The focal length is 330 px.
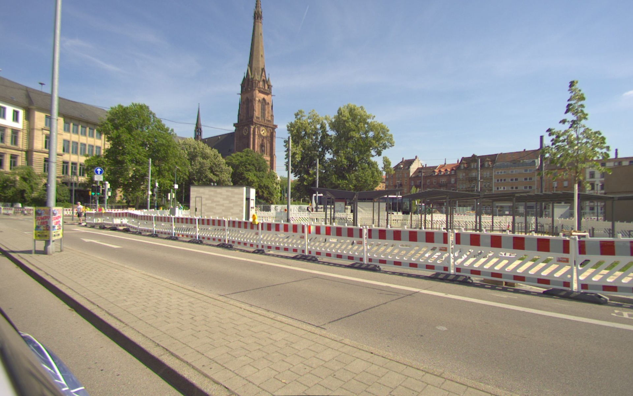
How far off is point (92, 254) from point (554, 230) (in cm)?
2693

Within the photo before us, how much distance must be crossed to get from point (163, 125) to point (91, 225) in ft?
147

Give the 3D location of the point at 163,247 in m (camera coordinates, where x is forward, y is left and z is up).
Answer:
(12.59, 5.68, -1.89)

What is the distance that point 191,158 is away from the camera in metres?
73.0

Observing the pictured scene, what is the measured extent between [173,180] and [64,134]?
2473cm

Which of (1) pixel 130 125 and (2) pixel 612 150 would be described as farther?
(1) pixel 130 125

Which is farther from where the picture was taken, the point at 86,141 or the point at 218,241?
the point at 86,141

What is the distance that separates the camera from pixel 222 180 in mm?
73256

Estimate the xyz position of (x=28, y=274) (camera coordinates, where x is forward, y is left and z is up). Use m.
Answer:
(6.92, 5.96, -1.59)

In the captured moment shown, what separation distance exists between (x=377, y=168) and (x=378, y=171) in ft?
2.25

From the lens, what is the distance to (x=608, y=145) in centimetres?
1003

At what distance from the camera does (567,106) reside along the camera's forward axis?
11170 mm

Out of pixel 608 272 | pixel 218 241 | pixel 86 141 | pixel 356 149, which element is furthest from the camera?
pixel 86 141

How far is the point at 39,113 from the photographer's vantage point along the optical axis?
63118mm

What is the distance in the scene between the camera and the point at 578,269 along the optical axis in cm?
875

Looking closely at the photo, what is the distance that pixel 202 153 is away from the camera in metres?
71.4

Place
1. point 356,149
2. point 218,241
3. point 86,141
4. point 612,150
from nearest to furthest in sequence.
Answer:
point 612,150
point 218,241
point 356,149
point 86,141

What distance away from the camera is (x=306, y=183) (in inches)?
2300

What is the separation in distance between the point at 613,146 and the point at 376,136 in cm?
4906

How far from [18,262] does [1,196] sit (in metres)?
65.7

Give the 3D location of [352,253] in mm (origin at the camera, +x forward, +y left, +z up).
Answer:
(11300, -1404, -1908)

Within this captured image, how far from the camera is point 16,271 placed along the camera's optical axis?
24.0 ft

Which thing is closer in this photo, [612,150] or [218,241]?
[612,150]
